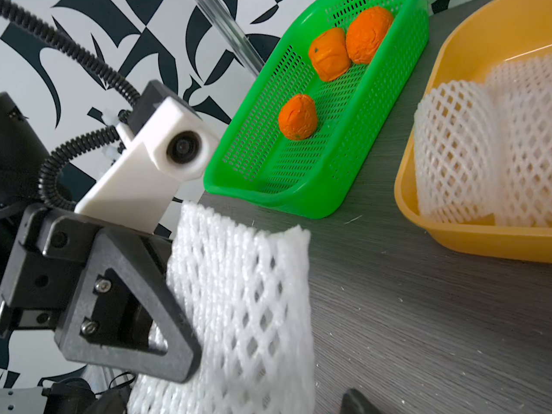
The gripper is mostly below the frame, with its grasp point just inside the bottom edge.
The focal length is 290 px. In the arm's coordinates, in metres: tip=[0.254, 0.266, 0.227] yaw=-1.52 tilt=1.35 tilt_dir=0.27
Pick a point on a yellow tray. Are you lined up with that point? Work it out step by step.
Yellow tray: pixel (535, 19)
Where the gripper would land, going straight down: (254, 408)
Offset right in the picture ≈ 0.236 m
Offset up in the picture ≈ 0.303 m
Picture right, in the arm's axes = (cos(yaw), sin(yaw)) = (cos(-1.52), sin(-1.52)) = (0.051, -0.999)
Picture up, in the arm's axes = (-sin(yaw), cos(yaw)) = (0.999, 0.051)
Move = offset right × picture right + offset up × picture up = 0.236 × (0.051, -0.999) + 0.303 × (0.999, 0.051) = (0.315, -0.220) m
Goal = tip + move = (0.254, 0.266) + (0.315, -0.220) = (0.569, 0.046) m
Distance to move = √(0.315² + (-0.220)²) = 0.384 m
Lined up (within 0.02 m)? 0.384 ≥ 0.02, so no
